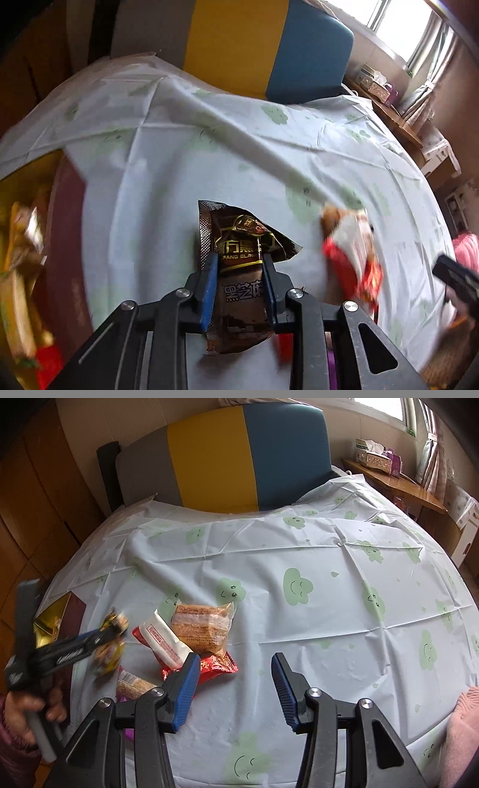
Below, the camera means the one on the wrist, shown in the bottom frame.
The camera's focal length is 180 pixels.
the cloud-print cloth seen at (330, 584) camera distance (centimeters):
24
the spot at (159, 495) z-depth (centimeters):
76
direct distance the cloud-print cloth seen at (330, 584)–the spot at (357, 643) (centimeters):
9
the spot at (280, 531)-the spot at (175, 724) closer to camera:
spot at (175, 724)
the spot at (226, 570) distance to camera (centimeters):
28
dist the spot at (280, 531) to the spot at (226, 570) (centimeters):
14
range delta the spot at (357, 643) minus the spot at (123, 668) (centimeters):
-3
